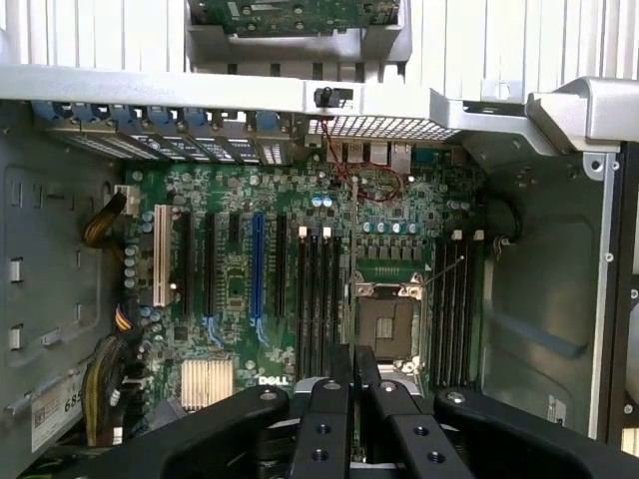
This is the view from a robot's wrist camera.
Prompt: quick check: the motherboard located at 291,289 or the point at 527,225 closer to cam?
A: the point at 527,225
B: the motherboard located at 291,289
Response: A

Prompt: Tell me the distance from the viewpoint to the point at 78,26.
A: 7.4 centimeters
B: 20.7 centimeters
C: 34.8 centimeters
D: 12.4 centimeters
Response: C

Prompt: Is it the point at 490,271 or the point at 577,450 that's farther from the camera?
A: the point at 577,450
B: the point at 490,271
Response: B

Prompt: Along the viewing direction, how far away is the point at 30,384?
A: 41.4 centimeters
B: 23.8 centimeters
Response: B

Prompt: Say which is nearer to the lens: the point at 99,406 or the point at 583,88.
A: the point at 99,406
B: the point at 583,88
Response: B

